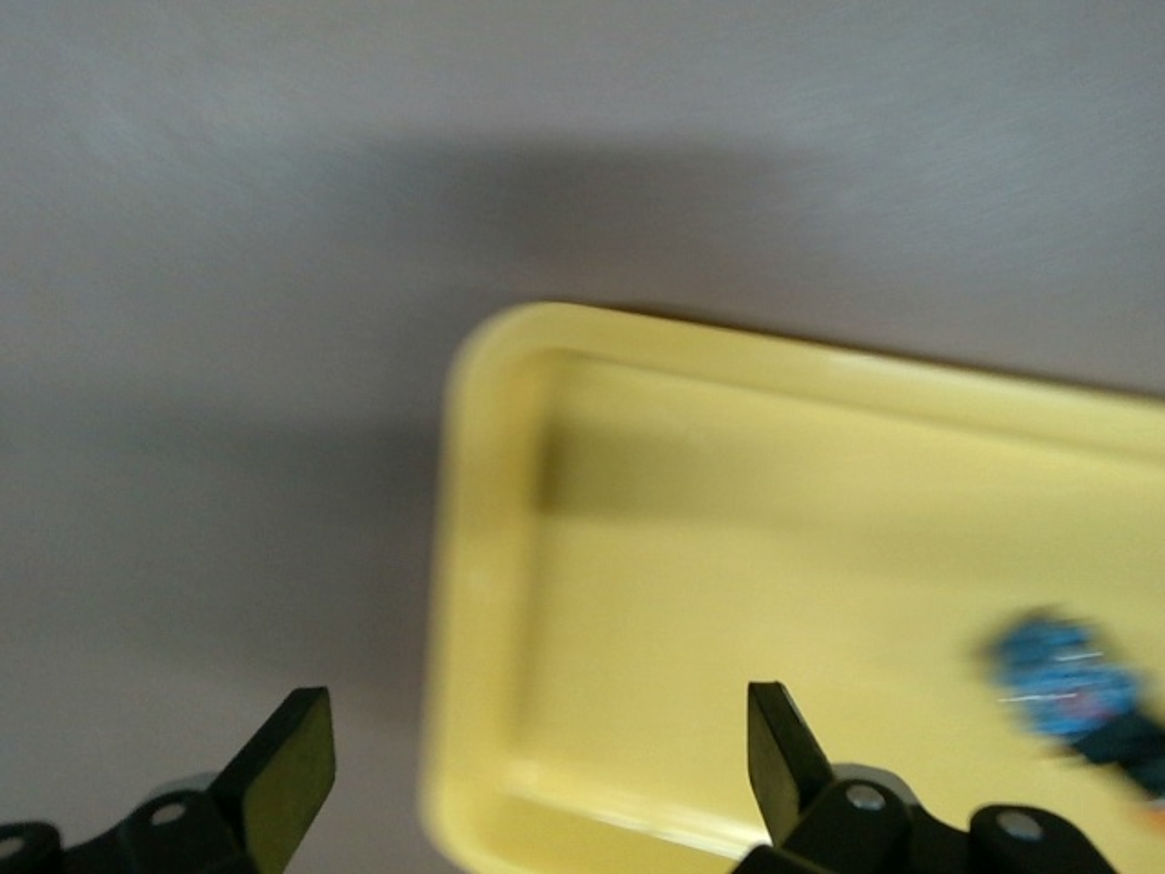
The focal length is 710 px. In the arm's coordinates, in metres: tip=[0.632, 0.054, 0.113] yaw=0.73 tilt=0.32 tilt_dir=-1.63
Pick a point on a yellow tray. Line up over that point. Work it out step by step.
Yellow tray: pixel (688, 510)
Spot straight below the gripper: (622, 501)
Offset right in the image: about 0.026 m
Offset up in the image: about -0.001 m
Image right, in the arm's axes = (cos(yaw), sin(yaw)) = (cos(0.73), sin(0.73)) = (0.745, 0.667)
Image up, in the arm's axes = (-sin(yaw), cos(yaw)) = (-0.667, 0.745)
Move = offset right * image right + offset up * image up = 0.026 * (0.745, 0.667) + (-0.001) * (-0.667, 0.745) = (0.020, 0.017) m
New position = tip + move = (0.632, 0.054) + (0.020, 0.017) = (0.652, 0.071) m
Distance to move = sqrt(0.020^2 + 0.017^2) = 0.026 m
Lined up before moving (within 0.02 m)? 0.026 >= 0.02, so no
